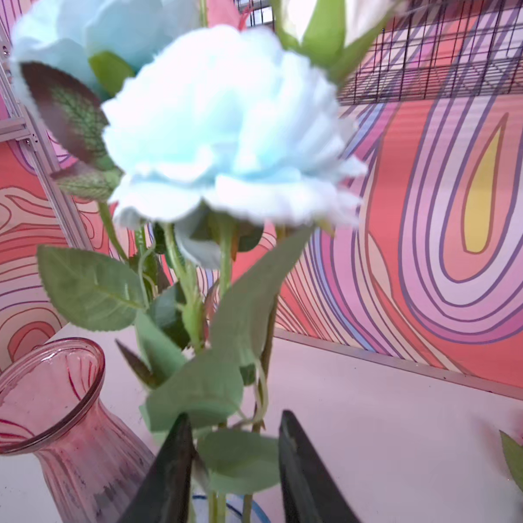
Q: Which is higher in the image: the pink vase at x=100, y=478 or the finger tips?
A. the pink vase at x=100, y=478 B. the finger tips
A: B. the finger tips
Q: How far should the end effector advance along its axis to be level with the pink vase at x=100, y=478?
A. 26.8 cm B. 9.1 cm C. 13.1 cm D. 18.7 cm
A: B. 9.1 cm
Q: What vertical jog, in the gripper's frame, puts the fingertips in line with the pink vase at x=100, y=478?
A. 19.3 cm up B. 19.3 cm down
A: B. 19.3 cm down
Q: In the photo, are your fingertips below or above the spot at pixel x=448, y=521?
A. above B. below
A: A. above
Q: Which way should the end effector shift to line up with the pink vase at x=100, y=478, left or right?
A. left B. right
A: A. left
